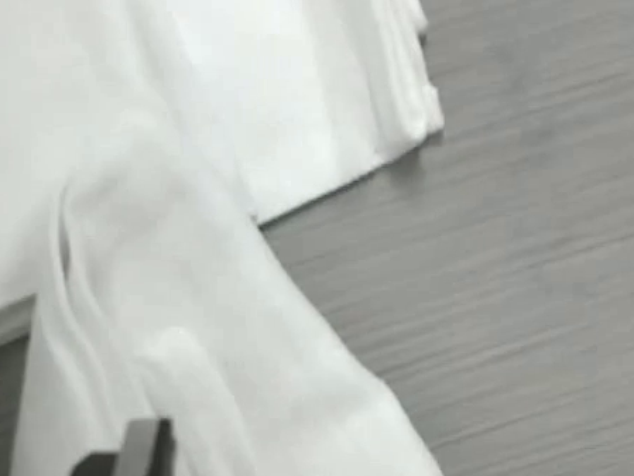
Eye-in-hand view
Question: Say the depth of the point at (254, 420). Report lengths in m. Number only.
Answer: 0.278

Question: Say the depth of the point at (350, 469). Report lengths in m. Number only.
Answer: 0.291

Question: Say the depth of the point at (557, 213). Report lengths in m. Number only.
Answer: 0.304

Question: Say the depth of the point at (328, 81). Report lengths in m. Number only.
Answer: 0.286

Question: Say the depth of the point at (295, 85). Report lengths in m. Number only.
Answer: 0.285

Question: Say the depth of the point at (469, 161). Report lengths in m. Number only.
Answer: 0.301

